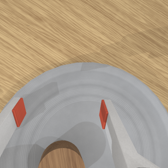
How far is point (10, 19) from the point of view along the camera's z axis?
0.175m

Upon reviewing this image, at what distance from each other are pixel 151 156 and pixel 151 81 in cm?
11.8

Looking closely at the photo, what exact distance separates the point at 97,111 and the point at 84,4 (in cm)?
18.6

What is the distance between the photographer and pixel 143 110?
186 millimetres

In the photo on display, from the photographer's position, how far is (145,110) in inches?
7.30

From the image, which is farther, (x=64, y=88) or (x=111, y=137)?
(x=64, y=88)

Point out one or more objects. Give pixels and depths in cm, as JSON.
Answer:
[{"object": "plate", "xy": [77, 121], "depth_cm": 17.2}, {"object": "cylinder", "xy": [61, 158], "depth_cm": 13.6}]

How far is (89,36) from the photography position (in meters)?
0.200

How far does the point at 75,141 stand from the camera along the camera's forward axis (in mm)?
168

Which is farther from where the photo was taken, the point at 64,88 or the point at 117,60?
the point at 117,60

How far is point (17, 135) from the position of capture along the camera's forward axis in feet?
0.474

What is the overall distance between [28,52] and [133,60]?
0.581 ft

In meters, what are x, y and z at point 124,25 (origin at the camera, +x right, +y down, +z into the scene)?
(0.073, -0.107, 0.217)

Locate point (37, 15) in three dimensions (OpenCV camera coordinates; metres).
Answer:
(-0.077, -0.113, 0.185)

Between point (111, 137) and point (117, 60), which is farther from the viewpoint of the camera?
point (117, 60)

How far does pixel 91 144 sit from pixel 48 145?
62mm

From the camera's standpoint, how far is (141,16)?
8.95 inches

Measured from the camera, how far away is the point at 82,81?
172mm
